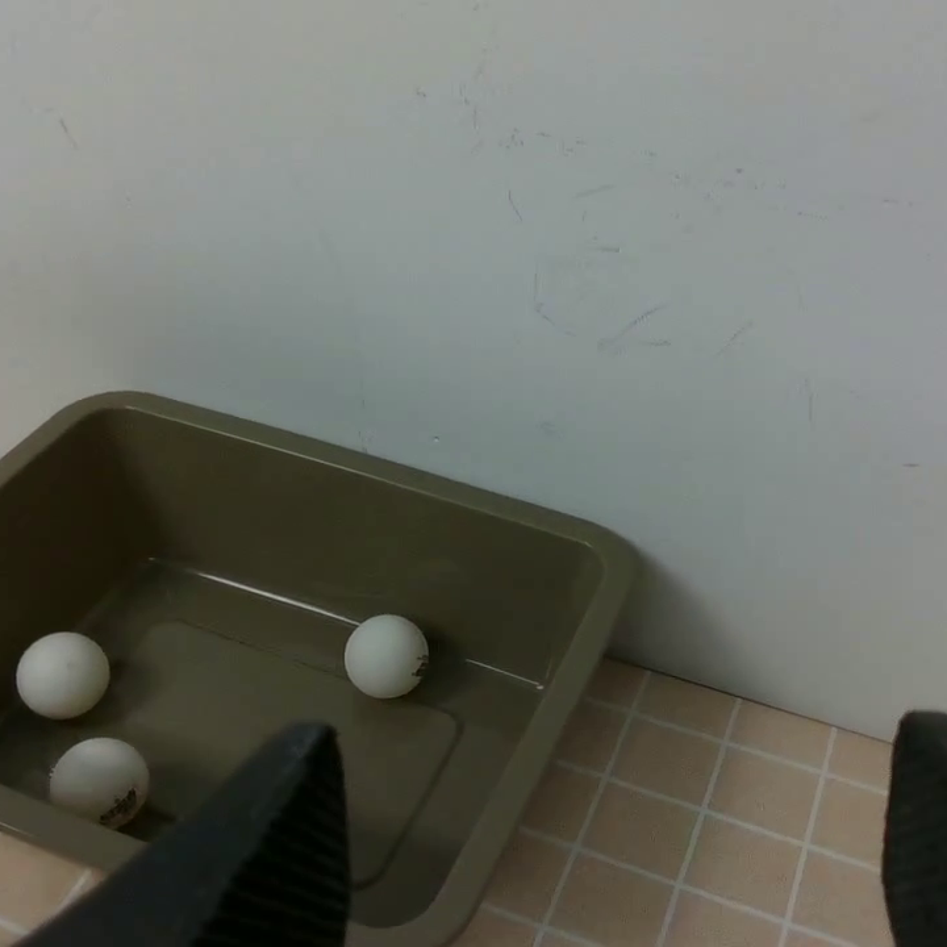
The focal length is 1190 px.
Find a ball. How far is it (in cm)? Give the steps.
Location: (388, 642)
Edge pixels: (356, 686), (416, 626)
Span in pixels = √((416 − 356)² + (686 − 626)²) = 85 px
Physical span ≈ 4.0 cm
Distance = focal length × physical span ÷ span in pixels = 1190 × 4.0 ÷ 85 = 56.0 cm
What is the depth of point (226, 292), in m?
0.550
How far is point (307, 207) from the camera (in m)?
0.502
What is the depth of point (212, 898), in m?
0.083
